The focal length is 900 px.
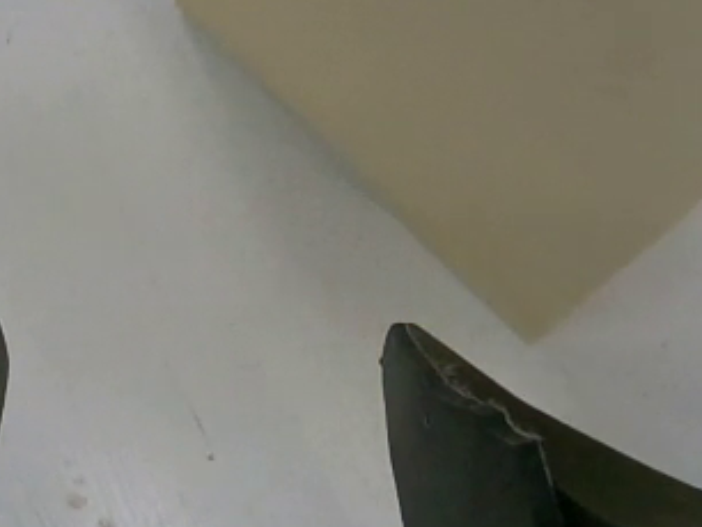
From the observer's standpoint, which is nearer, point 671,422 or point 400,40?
point 400,40

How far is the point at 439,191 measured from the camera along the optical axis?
314 millimetres

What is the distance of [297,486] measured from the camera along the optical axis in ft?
1.115

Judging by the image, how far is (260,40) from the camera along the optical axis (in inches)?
13.35

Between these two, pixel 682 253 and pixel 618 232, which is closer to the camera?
pixel 618 232

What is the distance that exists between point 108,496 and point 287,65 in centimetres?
17.9

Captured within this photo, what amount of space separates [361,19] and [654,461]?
0.196 meters

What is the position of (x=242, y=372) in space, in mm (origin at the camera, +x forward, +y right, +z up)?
(351, -43, -43)

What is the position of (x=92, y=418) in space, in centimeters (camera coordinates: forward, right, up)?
(34.7, -10.2, -6.1)

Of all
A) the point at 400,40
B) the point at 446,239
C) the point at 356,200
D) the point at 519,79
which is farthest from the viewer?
the point at 356,200

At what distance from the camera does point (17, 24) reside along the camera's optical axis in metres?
0.392

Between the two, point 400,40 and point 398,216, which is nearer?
point 400,40

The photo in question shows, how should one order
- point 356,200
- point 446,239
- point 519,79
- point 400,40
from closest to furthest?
point 519,79 < point 400,40 < point 446,239 < point 356,200

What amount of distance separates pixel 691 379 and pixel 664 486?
280 millimetres

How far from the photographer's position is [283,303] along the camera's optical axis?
35.8 centimetres

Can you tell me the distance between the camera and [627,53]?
0.190m

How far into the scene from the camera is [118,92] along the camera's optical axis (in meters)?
0.382

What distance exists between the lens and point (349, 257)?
363 millimetres

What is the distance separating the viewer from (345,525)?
1.103 ft

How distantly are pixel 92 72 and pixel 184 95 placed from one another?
1.72 inches

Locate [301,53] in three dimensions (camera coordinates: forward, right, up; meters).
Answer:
(0.316, -0.018, 0.074)

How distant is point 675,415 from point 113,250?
0.225 m

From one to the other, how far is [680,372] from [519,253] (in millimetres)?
91
